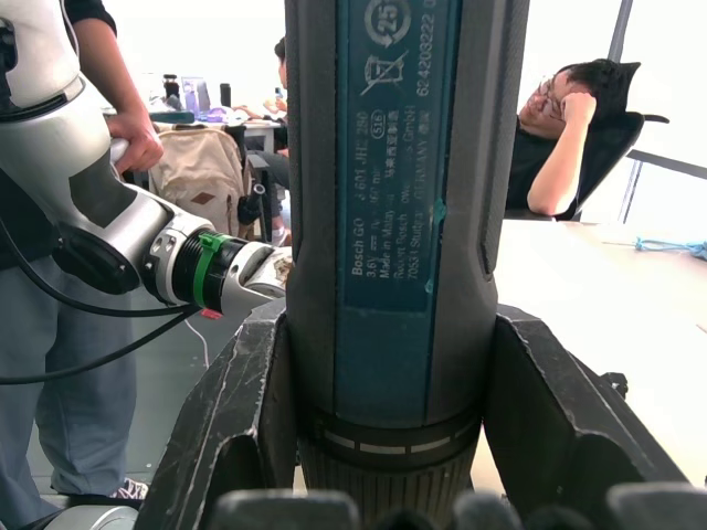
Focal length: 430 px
44 centimetres — is the person at <563, 134> closer than that to the camera? Return a boolean.
false
How far off is the point at <535, 343> from whoever took this picture (centimetres)? Reply in plain English.
The point at <535, 343> appears at a camera distance of 6.9 centimetres.
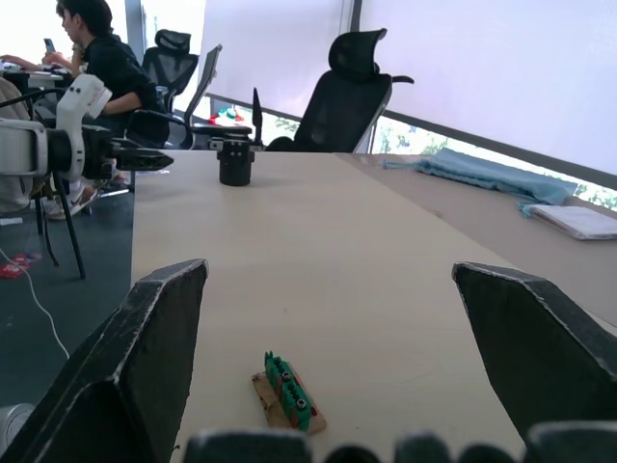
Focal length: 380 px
40 centimetres — is the box at <286, 392> closer than that to the camera? Return a boolean.
true
How far off is the point at <508, 176> from whoever took this picture (centimetres)? Reply in plain English.
The point at <508, 176> appears at a camera distance of 73.5 centimetres.
